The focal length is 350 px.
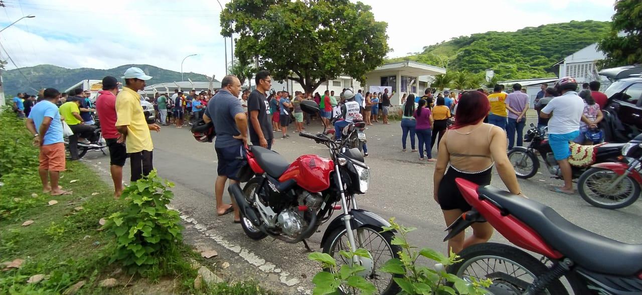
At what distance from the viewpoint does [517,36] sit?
259 ft

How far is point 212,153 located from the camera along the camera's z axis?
28.6 ft

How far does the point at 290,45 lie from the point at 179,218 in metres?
13.5

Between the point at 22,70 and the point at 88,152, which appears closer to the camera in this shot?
the point at 88,152

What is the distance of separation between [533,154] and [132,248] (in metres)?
6.11

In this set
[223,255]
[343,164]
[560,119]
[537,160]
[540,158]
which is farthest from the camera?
[540,158]

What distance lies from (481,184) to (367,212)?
85 centimetres

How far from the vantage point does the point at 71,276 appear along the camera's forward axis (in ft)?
9.07

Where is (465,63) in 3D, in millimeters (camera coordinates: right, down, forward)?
(26819, -15617, 64438)

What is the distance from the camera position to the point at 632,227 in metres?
3.98

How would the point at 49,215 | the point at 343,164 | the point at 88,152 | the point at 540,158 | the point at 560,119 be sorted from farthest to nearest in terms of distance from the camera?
the point at 88,152 → the point at 540,158 → the point at 560,119 → the point at 49,215 → the point at 343,164

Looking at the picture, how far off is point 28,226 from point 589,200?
276 inches

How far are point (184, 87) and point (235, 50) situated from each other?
34.1 metres

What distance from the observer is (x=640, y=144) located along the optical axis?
14.2 feet

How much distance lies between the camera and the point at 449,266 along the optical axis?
205cm

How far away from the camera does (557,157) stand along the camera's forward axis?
5.22 metres

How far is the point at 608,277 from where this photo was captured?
1.45 m

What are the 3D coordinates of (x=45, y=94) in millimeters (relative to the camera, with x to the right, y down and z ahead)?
(-4259, -823, 5383)

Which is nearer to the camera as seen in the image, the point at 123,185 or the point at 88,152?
the point at 123,185

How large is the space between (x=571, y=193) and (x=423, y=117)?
3.16 m

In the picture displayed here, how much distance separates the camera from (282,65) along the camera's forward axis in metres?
16.0

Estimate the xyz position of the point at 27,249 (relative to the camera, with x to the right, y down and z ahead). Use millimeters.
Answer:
(-2846, 992, 3369)

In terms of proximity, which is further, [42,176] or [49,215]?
[42,176]
